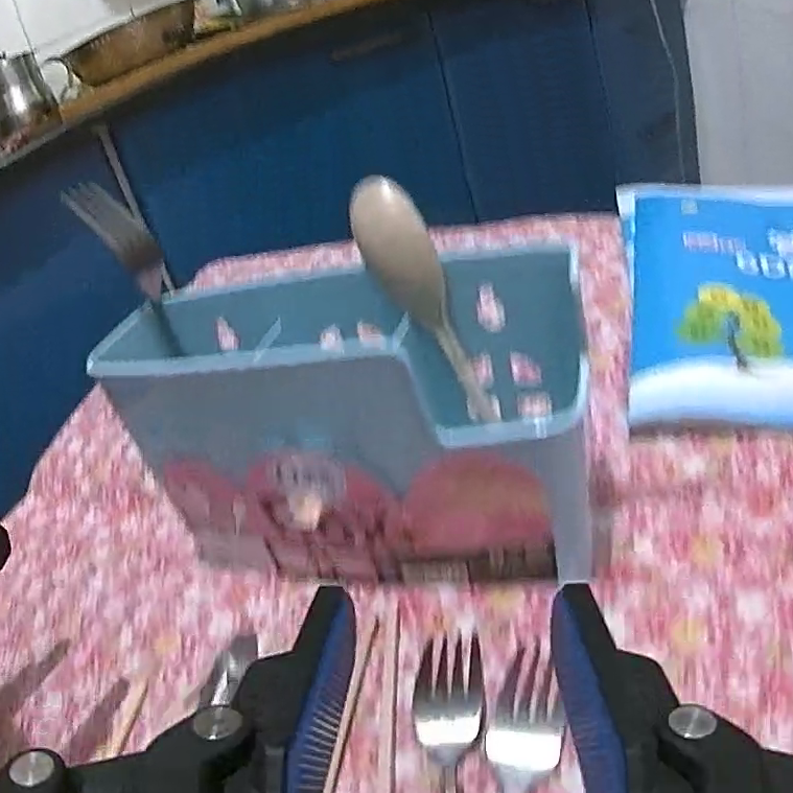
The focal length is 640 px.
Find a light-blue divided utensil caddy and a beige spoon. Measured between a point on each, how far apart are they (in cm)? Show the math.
Light-blue divided utensil caddy: at (304, 424), depth ≈ 20.7 cm
Beige spoon: at (392, 240), depth ≈ 22.0 cm
Offset in the image plane ≈ 7.1 cm
Depth offset = 22.0 - 20.7 = 1.3 cm
Straight-line distance = √(offset in the image plane² + depth offset²) = √(7.1² + 1.3²) = 7.2 cm
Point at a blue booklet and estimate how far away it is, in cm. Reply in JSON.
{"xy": [774, 306], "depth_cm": 32.5}
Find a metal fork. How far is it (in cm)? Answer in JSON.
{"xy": [449, 670], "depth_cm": 21.7}
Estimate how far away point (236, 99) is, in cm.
62.0
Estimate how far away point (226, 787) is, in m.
0.067
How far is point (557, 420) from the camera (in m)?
0.200
